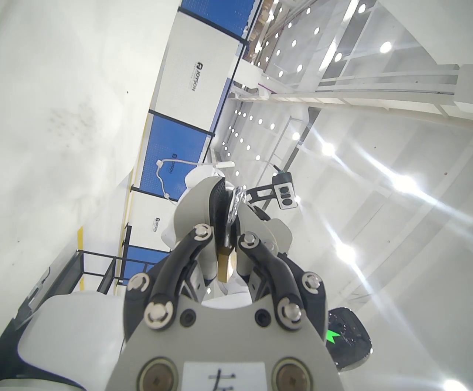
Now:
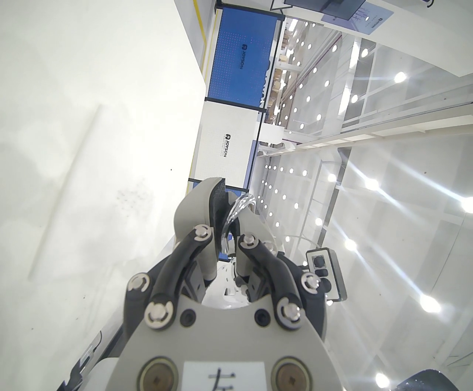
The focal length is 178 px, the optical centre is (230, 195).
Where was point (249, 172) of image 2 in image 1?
[218, 114]
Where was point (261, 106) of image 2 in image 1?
[243, 36]
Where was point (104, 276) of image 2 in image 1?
[44, 215]
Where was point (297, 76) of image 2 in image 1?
[289, 11]
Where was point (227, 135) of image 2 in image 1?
[199, 64]
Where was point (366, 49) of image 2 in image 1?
[364, 5]
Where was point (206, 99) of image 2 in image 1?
[179, 9]
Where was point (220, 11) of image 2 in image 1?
out of view
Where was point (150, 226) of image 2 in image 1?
[99, 160]
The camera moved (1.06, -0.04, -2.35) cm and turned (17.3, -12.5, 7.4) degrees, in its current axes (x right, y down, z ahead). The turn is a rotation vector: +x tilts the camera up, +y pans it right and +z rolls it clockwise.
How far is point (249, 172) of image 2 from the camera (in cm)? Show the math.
Same point in image 1: (218, 114)
Lens distortion: small
Without the rotation = (218, 114) rotated by (-17.3, 12.5, -7.4) degrees = (250, 172)
Shift in x = 250 - 249 = 1 px, too small to triangulate
Depth ≈ 317.2 cm
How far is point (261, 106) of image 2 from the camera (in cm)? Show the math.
Same point in image 1: (243, 36)
Lens distortion: too large to triangulate
Depth ≈ 289.0 cm
